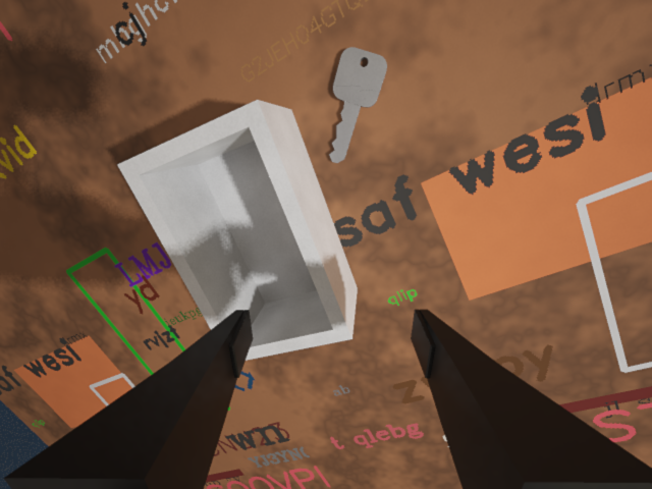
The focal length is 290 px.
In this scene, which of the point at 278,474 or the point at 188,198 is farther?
the point at 278,474

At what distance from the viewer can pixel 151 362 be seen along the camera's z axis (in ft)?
0.77

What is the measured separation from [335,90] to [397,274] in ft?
0.35

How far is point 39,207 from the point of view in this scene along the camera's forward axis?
196 mm

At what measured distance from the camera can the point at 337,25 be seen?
13.4 centimetres

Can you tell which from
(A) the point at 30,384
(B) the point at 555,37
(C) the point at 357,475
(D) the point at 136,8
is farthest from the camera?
(A) the point at 30,384

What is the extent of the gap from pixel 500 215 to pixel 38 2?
0.872 feet

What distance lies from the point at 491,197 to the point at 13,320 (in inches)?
14.52

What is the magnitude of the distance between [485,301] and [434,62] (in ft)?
0.43

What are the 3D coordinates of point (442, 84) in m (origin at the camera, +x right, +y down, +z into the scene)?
(0.055, -0.075, 0.136)

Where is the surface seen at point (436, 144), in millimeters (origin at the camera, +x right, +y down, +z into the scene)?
(56, -50, 145)

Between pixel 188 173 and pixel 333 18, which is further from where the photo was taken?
pixel 188 173

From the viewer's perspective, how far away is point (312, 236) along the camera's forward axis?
12.2 cm

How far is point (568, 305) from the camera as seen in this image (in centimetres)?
16.4

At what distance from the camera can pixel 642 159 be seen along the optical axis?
0.13 meters

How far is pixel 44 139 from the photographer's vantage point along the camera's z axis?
0.581 ft

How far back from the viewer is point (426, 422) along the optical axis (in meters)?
0.21
